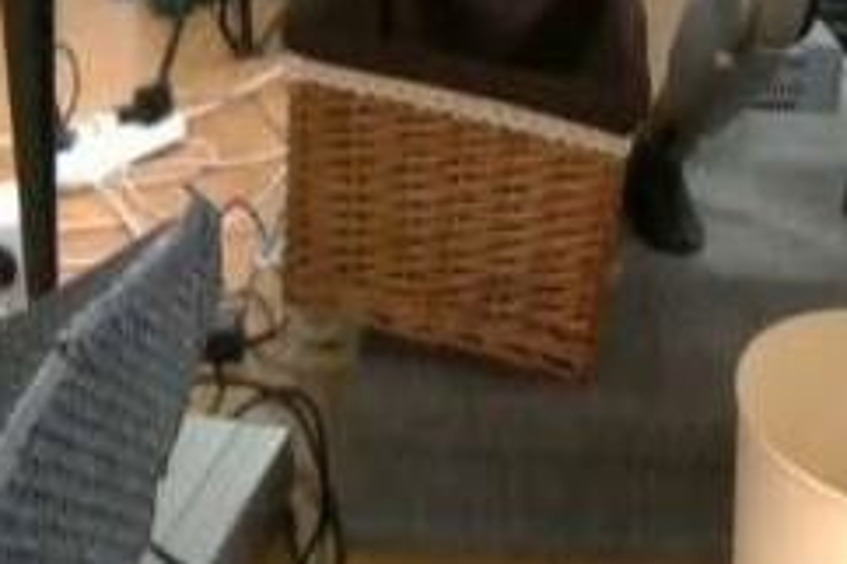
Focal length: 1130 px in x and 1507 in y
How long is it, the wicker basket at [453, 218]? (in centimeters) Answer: 29.1cm
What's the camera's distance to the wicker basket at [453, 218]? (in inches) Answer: 40.2in
